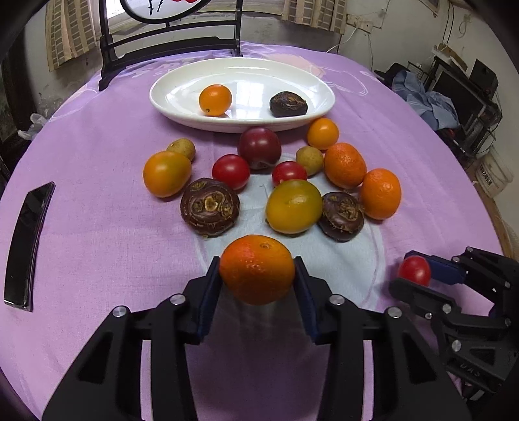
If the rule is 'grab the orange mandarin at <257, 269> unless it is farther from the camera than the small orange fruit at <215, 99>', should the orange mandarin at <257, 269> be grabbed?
Yes.
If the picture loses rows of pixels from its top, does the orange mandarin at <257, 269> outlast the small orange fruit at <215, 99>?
Yes.
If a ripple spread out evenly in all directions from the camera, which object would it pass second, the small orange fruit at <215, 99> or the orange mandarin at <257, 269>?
The small orange fruit.
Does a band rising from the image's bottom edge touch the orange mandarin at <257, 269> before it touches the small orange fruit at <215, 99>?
Yes.
